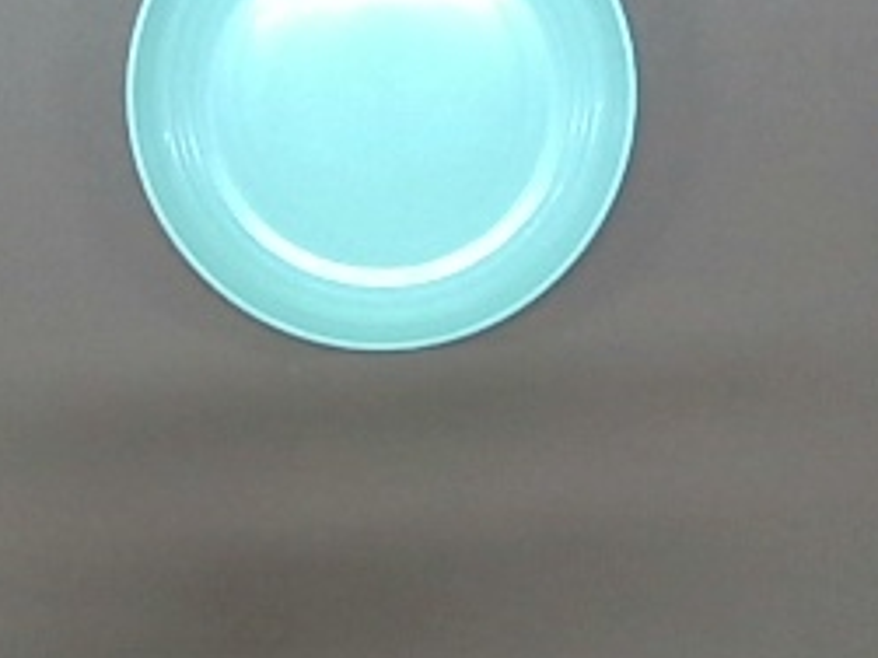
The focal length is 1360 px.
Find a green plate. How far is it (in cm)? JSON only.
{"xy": [379, 92], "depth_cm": 54.6}
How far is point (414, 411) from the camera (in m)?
0.57
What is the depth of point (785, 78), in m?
0.55
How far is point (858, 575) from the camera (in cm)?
58.5
